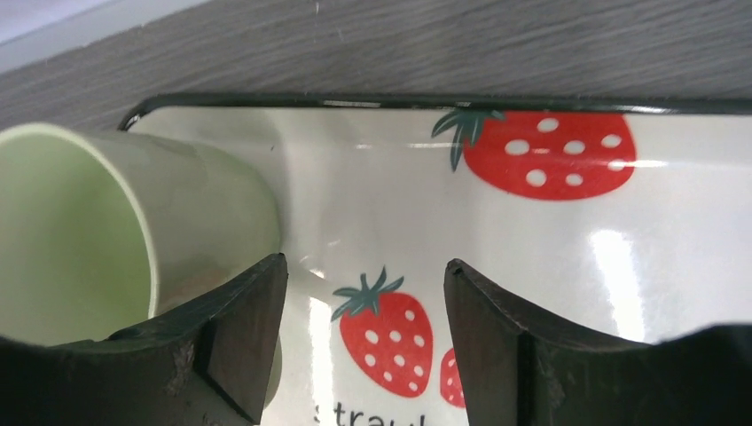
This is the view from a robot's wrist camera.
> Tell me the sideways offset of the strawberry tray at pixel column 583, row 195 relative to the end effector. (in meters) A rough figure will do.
right: 0.09 m
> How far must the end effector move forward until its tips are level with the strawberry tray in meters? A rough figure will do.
0.03 m
